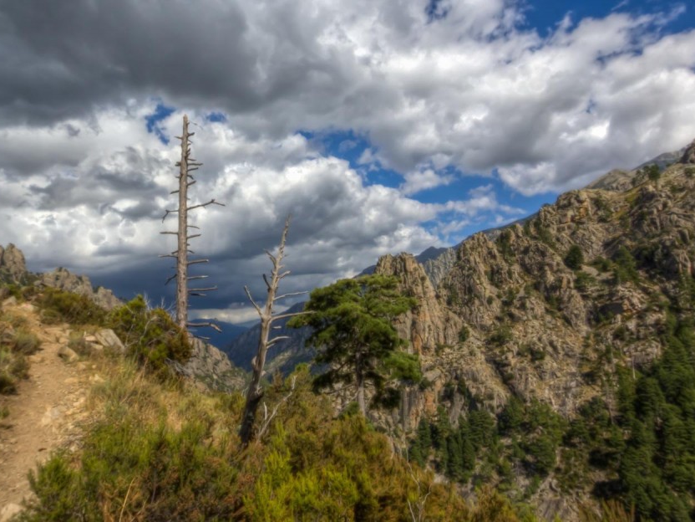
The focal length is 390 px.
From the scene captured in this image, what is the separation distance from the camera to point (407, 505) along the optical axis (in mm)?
4980

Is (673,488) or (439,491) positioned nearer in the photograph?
(439,491)

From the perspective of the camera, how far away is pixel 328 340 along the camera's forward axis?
669 inches

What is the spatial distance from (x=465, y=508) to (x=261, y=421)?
11.3ft

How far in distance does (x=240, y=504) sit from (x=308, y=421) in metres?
2.30

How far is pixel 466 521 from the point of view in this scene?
5205 mm

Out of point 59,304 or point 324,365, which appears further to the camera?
point 324,365

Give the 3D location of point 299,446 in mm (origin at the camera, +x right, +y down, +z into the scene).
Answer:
(-665, 2636, 5529)

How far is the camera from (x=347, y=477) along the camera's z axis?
16.4 ft

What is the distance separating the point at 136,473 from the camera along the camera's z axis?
3891mm

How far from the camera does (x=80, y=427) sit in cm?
614

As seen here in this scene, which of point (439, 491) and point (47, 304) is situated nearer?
point (439, 491)

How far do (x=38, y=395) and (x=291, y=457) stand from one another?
187 inches

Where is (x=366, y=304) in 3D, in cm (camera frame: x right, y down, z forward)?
(90, 200, 1758)

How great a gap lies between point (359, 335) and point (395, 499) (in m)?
11.2

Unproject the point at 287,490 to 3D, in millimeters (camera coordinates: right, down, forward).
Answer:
(-626, 2458, 4170)

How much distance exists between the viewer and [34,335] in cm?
852

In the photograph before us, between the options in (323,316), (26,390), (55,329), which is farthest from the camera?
(323,316)

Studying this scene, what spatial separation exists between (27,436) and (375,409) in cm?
1515

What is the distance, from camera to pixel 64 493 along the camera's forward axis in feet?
12.1

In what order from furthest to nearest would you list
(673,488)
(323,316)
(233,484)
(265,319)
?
(673,488) → (323,316) → (265,319) → (233,484)

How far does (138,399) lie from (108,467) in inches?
125

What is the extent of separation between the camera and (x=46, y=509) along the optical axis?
365 centimetres
